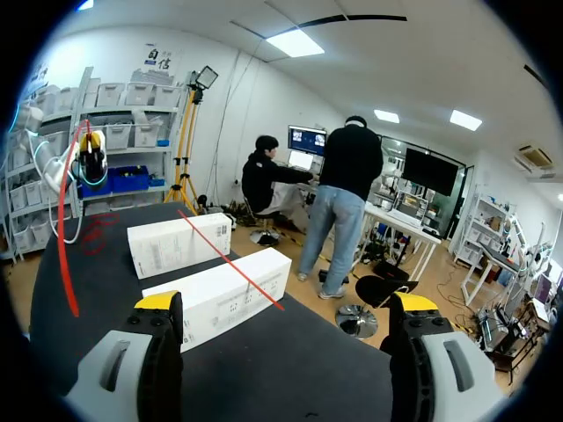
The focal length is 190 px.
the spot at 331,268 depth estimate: 4.7ft
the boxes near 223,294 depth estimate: 0.8ft
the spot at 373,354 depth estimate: 0.9ft
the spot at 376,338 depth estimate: 3.5ft
